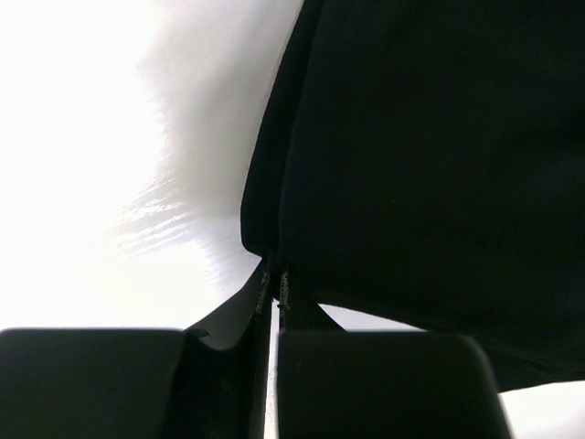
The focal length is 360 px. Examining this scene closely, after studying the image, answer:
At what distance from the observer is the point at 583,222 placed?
194 mm

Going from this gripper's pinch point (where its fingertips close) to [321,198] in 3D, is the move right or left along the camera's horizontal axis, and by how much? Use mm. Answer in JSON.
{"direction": "right", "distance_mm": 20}

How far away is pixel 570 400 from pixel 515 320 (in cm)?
17.7

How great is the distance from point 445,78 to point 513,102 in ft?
0.124

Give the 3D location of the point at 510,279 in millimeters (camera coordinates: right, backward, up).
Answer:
(124, -202, -32)

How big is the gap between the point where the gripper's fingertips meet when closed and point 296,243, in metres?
0.025

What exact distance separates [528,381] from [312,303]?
238mm

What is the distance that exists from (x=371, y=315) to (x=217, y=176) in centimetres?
11.2

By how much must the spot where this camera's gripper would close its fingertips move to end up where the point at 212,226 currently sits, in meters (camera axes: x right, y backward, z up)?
(-0.032, -0.021, 0.015)

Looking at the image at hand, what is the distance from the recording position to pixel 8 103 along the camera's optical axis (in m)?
0.132

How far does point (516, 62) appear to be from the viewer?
0.161 metres

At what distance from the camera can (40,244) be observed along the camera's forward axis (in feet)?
0.509

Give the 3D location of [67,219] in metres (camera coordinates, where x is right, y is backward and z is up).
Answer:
(-0.097, -0.154, 0.002)

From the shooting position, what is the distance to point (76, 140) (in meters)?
0.142

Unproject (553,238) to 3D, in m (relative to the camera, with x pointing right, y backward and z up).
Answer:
(0.144, -0.197, -0.008)

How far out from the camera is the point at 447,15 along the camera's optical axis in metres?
0.149

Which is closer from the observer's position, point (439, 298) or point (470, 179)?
point (470, 179)

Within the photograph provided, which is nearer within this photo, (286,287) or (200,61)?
(286,287)

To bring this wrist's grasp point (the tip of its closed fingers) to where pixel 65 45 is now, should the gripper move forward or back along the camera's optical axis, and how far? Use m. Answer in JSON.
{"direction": "back", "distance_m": 0.020}

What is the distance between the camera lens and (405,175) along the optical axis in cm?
17.3

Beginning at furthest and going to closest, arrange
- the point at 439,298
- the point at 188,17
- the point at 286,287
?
1. the point at 439,298
2. the point at 188,17
3. the point at 286,287

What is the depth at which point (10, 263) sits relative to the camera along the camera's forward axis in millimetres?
156

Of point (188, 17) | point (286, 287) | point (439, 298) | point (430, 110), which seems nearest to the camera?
point (286, 287)

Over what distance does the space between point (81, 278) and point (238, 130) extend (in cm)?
10.0

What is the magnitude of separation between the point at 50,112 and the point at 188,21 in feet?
0.209

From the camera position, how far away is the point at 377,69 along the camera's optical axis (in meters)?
0.153
